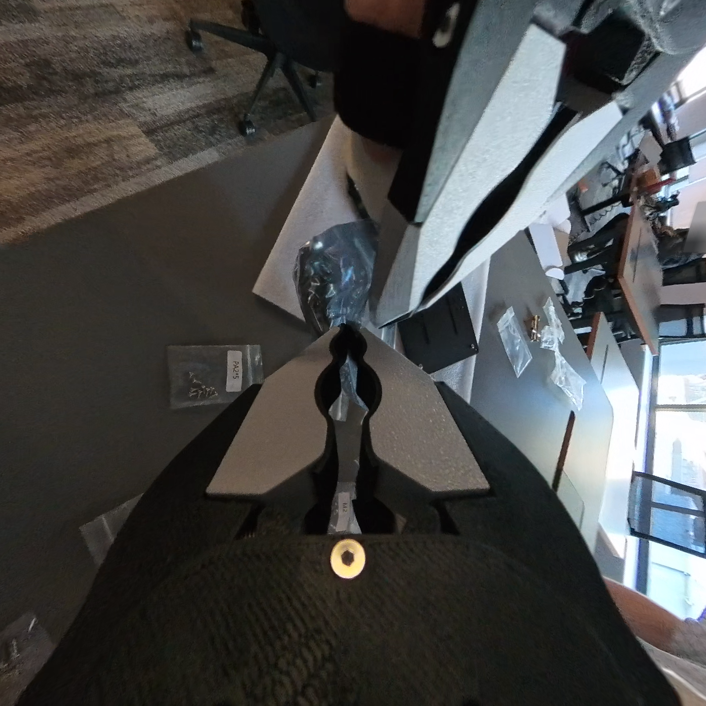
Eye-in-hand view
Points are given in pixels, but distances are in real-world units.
Distance (point (652, 560), point (648, 380)):
2.13 m
point (403, 191) camera distance:
0.08 m
dist point (654, 573) to point (116, 221):
4.05 m
est. distance point (403, 191) to point (166, 268):
0.19 m
